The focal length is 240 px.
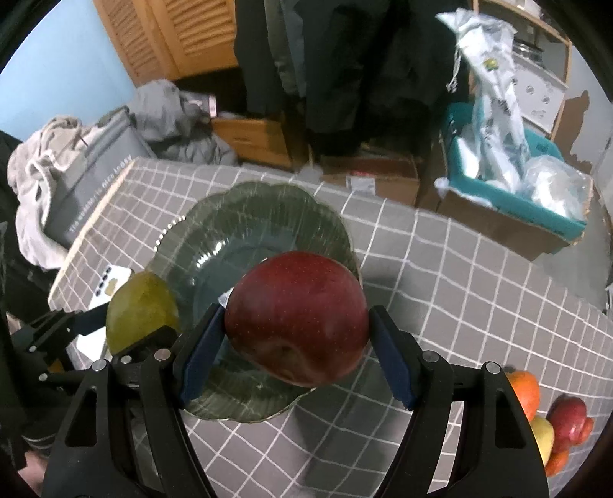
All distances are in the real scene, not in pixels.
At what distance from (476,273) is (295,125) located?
2.216 feet

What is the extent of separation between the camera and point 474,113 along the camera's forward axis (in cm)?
28.8

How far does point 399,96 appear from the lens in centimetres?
38.3

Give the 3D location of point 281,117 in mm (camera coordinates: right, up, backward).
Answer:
(-47, 395, -638)

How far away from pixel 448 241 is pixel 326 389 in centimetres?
18.7

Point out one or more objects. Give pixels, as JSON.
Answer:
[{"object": "smaller red apple", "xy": [568, 420]}, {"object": "yellowish fruit", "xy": [544, 435]}]

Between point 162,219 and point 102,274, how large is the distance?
155 millimetres

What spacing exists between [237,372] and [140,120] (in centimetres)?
75.1

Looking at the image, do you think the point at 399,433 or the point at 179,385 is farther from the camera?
the point at 399,433

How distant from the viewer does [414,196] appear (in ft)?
1.83

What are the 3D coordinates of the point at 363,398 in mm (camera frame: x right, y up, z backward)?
(54, -122, -158)

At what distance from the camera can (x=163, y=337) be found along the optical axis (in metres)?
0.13

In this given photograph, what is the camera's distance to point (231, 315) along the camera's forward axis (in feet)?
0.33

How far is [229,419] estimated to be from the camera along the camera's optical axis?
139 mm

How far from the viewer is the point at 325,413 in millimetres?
158

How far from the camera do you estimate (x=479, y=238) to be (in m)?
0.20

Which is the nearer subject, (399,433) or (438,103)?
(399,433)

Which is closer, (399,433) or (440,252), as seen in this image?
(399,433)
